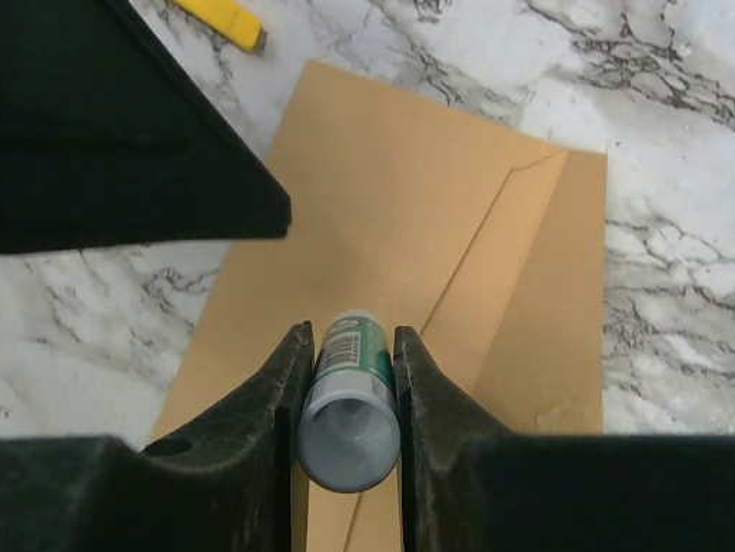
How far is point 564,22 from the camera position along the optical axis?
0.702 ft

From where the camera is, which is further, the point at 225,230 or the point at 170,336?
the point at 170,336

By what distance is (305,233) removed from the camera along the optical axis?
0.226 m

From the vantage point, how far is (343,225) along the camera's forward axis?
0.732 feet

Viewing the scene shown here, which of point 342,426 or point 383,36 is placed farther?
point 383,36

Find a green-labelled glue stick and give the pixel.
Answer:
(348, 414)

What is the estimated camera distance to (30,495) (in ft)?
0.115

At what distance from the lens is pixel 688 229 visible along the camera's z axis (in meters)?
0.200

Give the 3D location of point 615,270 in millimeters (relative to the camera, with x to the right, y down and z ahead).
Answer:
(92, -2, 204)

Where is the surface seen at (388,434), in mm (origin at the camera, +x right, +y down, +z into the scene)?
(4, 30, 105)

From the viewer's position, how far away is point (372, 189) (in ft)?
0.729

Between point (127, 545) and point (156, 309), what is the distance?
8.02 inches

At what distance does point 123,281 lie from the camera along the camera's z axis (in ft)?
0.788

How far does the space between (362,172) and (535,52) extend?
0.270 feet

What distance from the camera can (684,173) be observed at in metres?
0.202

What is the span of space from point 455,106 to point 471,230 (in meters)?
0.050

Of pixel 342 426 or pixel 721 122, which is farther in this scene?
pixel 721 122

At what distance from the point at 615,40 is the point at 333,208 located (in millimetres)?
127
